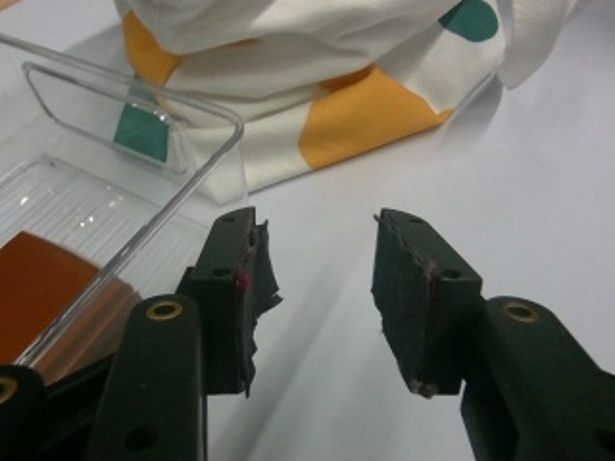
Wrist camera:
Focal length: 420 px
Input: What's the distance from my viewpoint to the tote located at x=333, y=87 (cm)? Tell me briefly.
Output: The tote located at x=333, y=87 has a depth from the camera of 20.3cm.
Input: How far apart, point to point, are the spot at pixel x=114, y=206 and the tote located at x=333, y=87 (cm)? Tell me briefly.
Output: The straight-line distance between the spot at pixel x=114, y=206 and the tote located at x=333, y=87 is 12.7cm.
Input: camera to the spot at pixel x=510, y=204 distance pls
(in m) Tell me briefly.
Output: The distance between the lens and the spot at pixel x=510, y=204 is 0.215m.
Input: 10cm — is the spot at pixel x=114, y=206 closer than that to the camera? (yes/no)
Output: No
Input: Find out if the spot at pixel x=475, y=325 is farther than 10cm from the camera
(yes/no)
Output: No
